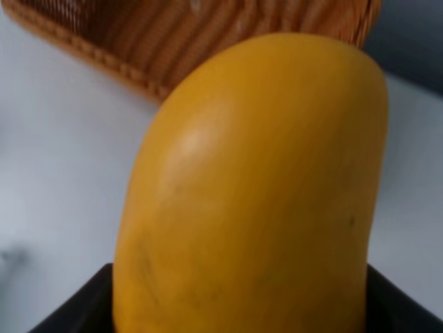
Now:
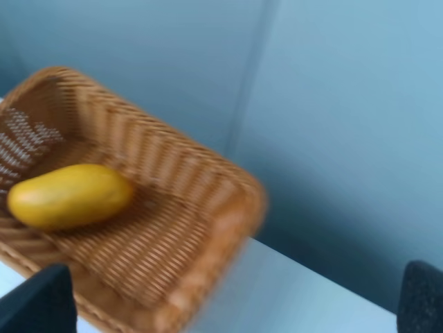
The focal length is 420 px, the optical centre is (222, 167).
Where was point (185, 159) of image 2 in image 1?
out of view
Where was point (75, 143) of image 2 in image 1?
out of view
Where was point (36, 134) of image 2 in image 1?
out of view
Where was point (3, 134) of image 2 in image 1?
out of view
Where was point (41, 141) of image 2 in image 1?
out of view
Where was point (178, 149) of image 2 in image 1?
out of view
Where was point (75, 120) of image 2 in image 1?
out of view
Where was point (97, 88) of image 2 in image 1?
out of view
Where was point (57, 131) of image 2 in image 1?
out of view
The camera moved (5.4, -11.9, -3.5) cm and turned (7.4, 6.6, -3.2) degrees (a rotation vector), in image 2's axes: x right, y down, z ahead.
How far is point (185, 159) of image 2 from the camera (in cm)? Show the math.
Same point in image 1: out of view, so can't triangulate
Depth ~ 48.5 cm
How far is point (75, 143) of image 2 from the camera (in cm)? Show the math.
Same point in image 1: out of view, so can't triangulate
Depth ~ 56.2 cm
